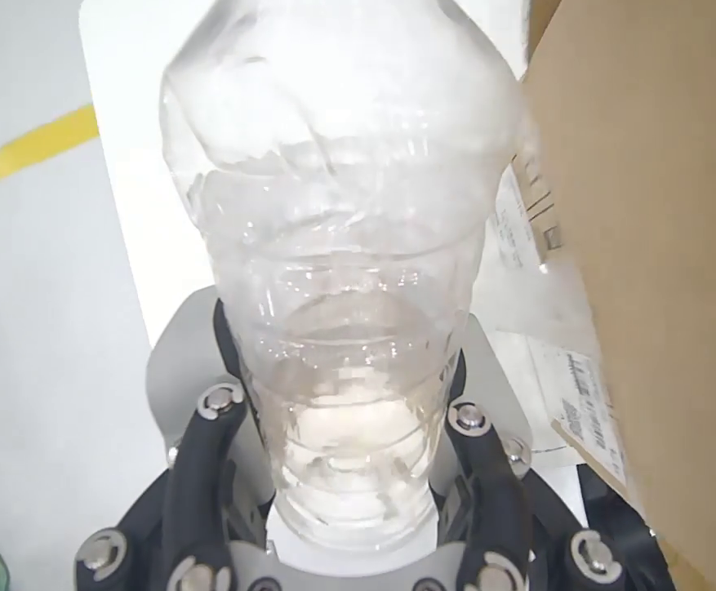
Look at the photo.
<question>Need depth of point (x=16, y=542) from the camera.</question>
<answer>Approx. 111.8cm</answer>
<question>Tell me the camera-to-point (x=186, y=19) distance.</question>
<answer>Approx. 39.1cm</answer>
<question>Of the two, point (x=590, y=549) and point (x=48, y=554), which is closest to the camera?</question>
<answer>Point (x=590, y=549)</answer>
